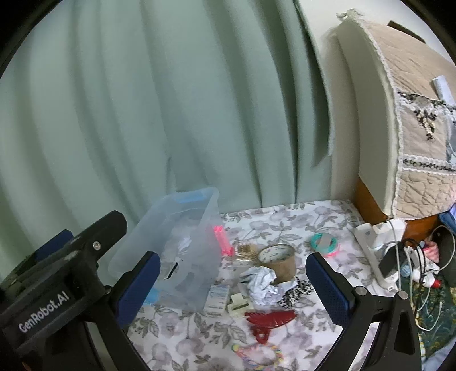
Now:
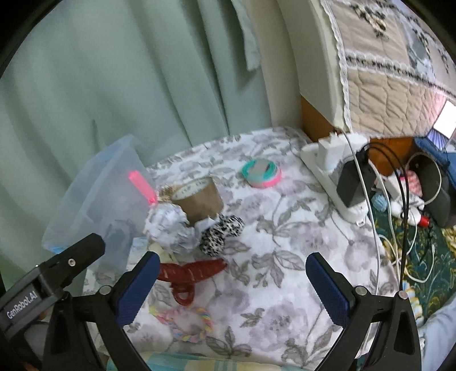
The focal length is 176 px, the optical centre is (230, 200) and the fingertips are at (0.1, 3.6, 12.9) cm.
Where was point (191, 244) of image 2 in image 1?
[275, 298]
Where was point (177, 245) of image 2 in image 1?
[265, 299]
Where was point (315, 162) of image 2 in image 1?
[366, 241]
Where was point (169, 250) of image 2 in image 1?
[258, 302]
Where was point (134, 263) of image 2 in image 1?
[214, 307]
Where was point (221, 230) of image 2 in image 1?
[302, 291]
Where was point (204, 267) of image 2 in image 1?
[284, 316]
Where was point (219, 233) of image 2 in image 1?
[298, 292]
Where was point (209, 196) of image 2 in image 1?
[291, 263]
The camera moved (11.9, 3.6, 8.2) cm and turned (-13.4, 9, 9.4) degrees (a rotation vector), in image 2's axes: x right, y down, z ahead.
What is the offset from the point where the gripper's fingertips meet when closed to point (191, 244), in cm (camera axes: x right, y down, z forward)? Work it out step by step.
In image 1: (275, 298)
Lens distortion: too large to triangulate
Estimated depth ≈ 24.8 cm
Right of the camera ≈ -5.8 cm
Down from the camera ≈ 6.4 cm
Offset = (right, down, depth) − fingertips = (-5.8, 6.4, 24.8) − (0.1, 3.6, 12.9) = (-5.9, 2.8, 11.9) cm
Is that point where the fingertips would close? no
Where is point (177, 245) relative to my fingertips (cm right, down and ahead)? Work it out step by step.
In image 1: (265, 299)
Lens distortion: too large to triangulate
Estimated depth ≈ 24.4 cm
Right of the camera ≈ -7.9 cm
Down from the camera ≈ 6.7 cm
Offset = (right, down, depth) − fingertips = (-7.9, 6.7, 24.4) − (0.1, 3.6, 12.9) = (-8.0, 3.1, 11.5) cm
Is that point where the fingertips would close? no
